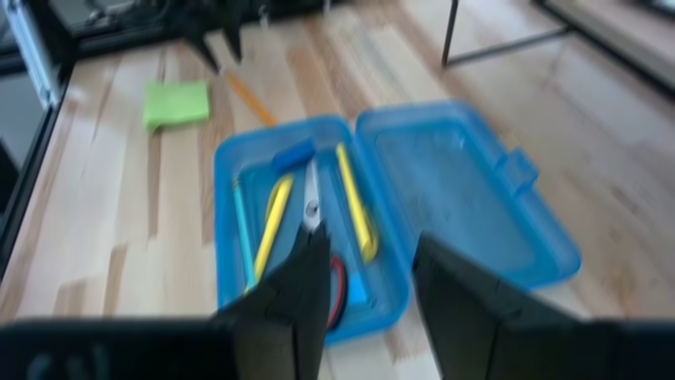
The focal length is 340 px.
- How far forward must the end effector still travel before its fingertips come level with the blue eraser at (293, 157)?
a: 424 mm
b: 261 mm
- b: 261 mm
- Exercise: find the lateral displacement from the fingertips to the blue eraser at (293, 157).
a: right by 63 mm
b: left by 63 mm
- b: left by 63 mm
